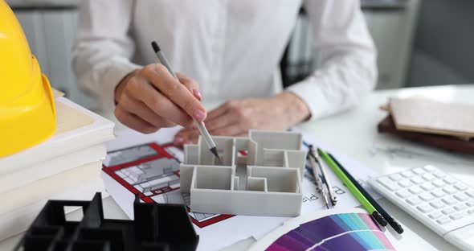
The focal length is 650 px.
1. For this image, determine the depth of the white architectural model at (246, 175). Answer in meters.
0.793 m
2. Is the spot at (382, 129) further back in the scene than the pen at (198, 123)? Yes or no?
yes
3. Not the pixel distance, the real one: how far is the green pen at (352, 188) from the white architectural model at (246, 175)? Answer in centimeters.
13.3 cm
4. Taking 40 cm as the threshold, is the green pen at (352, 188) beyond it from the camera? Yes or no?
yes
